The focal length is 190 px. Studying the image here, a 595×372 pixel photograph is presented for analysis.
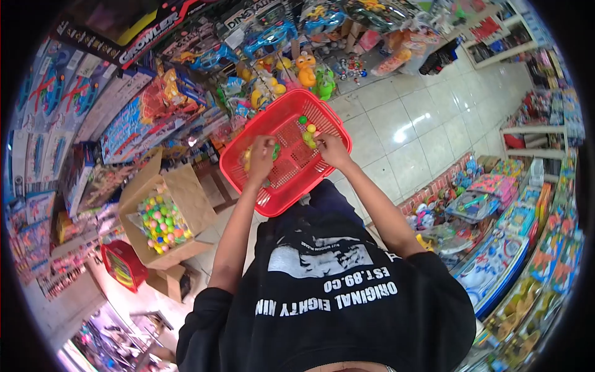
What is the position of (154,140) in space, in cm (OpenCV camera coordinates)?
(-53.8, -17.1, 54.6)

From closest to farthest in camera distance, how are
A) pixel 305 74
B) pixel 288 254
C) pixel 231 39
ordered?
pixel 288 254 → pixel 231 39 → pixel 305 74

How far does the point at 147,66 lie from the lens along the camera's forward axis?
32.1 cm

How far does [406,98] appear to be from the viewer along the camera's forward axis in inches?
55.63

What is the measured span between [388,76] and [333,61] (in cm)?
54.2

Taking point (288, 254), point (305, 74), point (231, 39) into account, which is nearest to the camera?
point (288, 254)

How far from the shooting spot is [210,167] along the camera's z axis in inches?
49.97

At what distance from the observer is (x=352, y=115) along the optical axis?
1.428 metres

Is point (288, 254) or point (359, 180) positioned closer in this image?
point (288, 254)

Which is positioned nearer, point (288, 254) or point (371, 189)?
point (288, 254)

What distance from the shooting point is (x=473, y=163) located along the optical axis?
1.357m

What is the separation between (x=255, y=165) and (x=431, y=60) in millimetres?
1524

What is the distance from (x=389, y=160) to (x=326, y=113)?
3.719 ft

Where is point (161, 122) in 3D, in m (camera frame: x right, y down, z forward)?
(-0.432, -0.204, 0.462)

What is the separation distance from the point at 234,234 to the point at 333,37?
1.416 m

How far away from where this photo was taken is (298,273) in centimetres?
28.9

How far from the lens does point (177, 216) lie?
2.370ft

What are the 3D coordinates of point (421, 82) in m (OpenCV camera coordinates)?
(1.201, -1.016, 1.369)

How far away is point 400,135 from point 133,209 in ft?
6.607

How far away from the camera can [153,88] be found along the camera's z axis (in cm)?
37.4

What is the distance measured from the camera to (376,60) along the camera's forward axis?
128.9 centimetres

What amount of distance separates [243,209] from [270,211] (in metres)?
0.156
